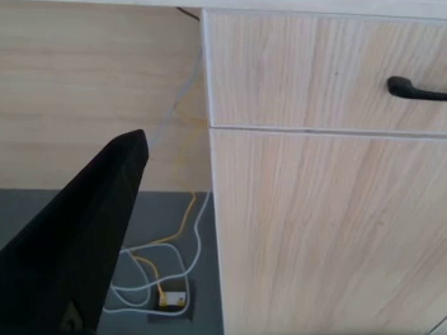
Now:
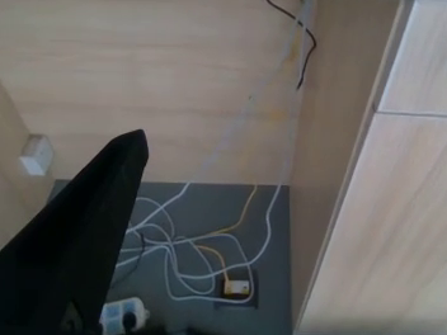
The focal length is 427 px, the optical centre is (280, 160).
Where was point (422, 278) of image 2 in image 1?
[332, 292]
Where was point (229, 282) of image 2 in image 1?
[164, 293]
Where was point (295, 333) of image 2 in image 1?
out of view
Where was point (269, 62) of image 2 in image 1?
[193, 68]
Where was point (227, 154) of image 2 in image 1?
[166, 161]
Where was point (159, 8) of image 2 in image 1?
[70, 14]
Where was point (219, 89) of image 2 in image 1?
[146, 96]
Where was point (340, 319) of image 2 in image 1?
[265, 332]
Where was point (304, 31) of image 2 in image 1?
hidden
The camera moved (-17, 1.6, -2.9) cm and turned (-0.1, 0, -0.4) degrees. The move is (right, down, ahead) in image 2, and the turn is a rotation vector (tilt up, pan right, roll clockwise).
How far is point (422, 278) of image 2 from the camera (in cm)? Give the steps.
In image 1: (332, 292)
Lens distortion: small
Without the rotation = (332, 292) rotated by (0.1, 0, 0.4) degrees = (331, 292)
Parallax in x = 331 - 422 = -91 px
Pixels from centre = 331 - 280 = 51 px
Depth = (focal length × move right - pixels from centre × move ahead) / parallax = (427 × (-17) - 51 × (-2.9)) / (-91) = (-7259 - (-147.9)) / (-91) = -7111.1 / (-91) = 78.1 cm
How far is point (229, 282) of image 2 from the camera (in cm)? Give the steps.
In image 1: (164, 293)
Lens distortion: small
Without the rotation = (164, 293) rotated by (0.1, 0, 0.4) degrees = (163, 291)
Parallax in x = 163 - 229 = -66 px
Pixels from centre = 163 - 280 = -117 px
Depth = (focal length × move right - pixels from centre × move ahead) / parallax = (427 × (-17) - (-117) × (-2.9)) / (-66) = (-7259 - 339.3) / (-66) = -7598.3 / (-66) = 115.1 cm
